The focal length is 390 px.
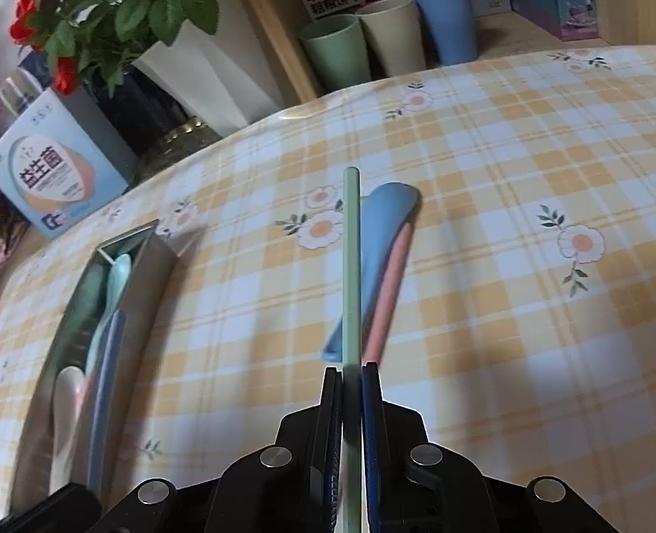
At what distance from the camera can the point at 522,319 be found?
0.183 metres

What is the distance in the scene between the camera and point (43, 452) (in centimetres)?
22.9

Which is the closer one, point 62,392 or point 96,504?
point 96,504

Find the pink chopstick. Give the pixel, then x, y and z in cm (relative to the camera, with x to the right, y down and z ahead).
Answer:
(384, 305), at (3.2, 2.2, 22.1)

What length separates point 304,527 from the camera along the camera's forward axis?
0.201 ft

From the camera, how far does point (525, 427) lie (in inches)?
5.85

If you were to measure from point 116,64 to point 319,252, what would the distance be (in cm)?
34.3

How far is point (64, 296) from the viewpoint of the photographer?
16.08 inches

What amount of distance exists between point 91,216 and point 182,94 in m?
0.263

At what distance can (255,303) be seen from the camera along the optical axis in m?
0.264

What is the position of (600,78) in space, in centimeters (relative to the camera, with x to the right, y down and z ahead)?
(26.8, -19.4, 28.8)

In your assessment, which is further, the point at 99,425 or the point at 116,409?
the point at 116,409

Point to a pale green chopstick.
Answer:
(352, 261)

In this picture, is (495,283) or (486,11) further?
(486,11)

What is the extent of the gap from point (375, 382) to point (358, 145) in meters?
0.275

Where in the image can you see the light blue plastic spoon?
(379, 240)

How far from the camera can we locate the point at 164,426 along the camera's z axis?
8.89 inches

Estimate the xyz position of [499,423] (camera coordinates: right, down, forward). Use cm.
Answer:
(7.7, 7.1, 15.5)

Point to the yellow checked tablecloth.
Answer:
(609, 245)

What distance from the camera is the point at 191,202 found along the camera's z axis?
0.401 m

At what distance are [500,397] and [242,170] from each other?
33.2 cm
